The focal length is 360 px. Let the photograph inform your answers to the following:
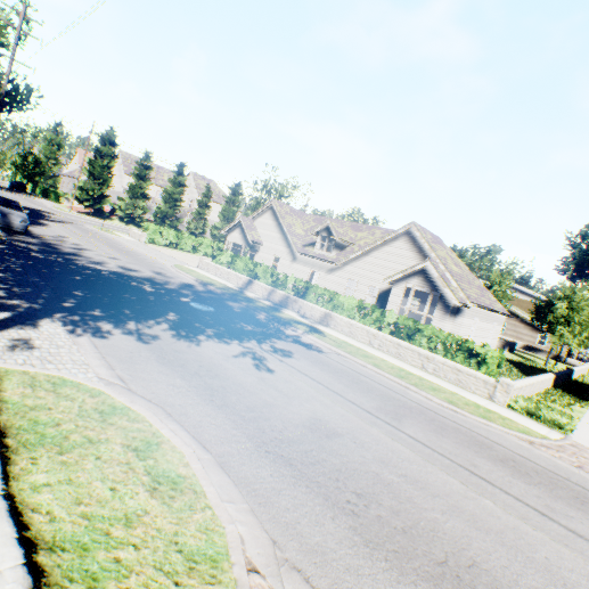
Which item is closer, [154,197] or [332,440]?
[332,440]

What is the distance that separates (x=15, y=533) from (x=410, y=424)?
7936 mm

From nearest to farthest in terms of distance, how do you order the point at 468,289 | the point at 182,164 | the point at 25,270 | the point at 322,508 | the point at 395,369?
the point at 322,508
the point at 25,270
the point at 395,369
the point at 468,289
the point at 182,164

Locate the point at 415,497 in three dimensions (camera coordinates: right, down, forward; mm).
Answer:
(1825, 3085, 5971)

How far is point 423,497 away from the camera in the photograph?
6.05 meters

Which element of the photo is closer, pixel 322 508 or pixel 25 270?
pixel 322 508

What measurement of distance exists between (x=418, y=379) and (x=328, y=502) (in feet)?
30.2

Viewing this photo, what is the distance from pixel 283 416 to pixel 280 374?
2322mm

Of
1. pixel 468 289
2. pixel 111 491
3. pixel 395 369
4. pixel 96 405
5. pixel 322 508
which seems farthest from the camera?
pixel 468 289

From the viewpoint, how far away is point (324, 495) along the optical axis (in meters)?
5.22

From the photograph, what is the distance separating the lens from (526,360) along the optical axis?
34.9m

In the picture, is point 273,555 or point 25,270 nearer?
point 273,555

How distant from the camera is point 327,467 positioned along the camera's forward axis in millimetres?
5943

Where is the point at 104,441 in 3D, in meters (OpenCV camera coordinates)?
(-2.41, 1.84, 4.57)

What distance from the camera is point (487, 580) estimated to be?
15.5 feet

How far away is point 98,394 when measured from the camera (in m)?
5.55

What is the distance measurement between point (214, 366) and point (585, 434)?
13.3 metres

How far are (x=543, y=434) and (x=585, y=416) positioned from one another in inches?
297

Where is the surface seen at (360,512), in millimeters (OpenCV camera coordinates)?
(855, 2873, 5138)

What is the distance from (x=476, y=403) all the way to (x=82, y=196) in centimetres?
4872

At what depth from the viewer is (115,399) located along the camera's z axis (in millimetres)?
5591

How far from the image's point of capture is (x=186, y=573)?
3299 mm

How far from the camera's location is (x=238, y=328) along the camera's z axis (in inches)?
505
